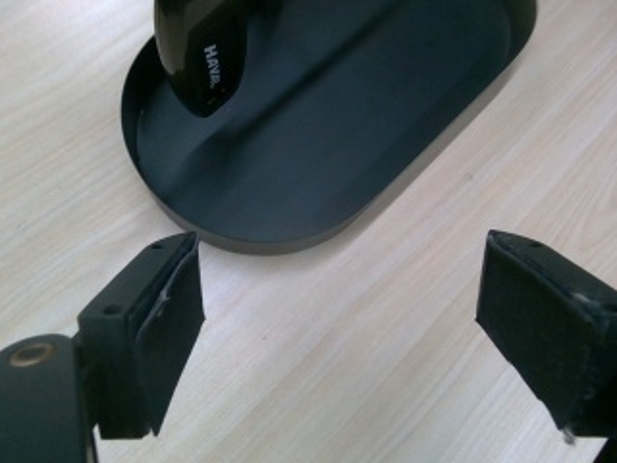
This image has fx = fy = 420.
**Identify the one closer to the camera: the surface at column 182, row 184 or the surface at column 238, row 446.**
The surface at column 238, row 446 is in front.

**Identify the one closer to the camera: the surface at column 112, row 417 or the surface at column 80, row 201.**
The surface at column 112, row 417 is in front.

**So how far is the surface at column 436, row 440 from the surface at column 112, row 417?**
19.2cm or so.

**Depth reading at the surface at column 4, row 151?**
It's roughly 22.9cm from the lens.

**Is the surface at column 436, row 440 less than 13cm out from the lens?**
no

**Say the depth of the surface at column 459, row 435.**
The depth is 21.7cm.

